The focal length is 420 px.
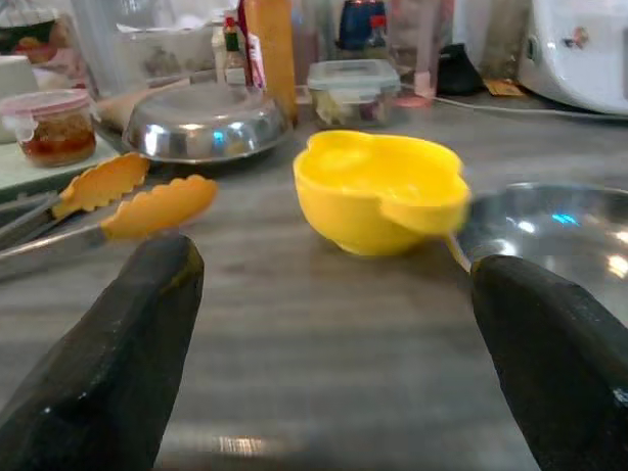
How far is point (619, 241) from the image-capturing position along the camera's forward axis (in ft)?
0.811

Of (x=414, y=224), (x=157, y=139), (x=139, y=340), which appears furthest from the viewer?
(x=157, y=139)

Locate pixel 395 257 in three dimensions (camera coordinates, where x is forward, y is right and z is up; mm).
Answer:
(256, 50, -14)

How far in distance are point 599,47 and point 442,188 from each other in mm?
361

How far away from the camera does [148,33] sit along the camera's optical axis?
630 millimetres

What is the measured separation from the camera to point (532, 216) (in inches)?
10.23

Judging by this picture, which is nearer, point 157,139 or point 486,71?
point 157,139

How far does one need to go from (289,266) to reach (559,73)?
1.365ft

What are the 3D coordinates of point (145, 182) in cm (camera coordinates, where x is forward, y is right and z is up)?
(38.1, -15.4, 4.9)

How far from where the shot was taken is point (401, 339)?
0.659 feet

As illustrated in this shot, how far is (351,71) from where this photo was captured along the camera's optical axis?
0.508 metres

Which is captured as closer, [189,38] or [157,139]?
[157,139]

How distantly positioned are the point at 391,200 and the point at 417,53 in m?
0.447

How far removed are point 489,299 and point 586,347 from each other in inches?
1.16

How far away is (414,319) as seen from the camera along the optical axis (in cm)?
21.2

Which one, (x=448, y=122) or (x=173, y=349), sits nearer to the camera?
(x=173, y=349)

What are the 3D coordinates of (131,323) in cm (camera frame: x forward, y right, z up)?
(6.4, -2.8, -1.4)

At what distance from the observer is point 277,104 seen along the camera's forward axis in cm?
43.5

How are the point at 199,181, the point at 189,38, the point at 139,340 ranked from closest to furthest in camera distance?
1. the point at 139,340
2. the point at 199,181
3. the point at 189,38

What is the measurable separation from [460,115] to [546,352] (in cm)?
50.9

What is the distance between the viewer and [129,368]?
6.1cm

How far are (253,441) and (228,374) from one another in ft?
0.116

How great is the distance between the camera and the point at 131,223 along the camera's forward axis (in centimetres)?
27.6
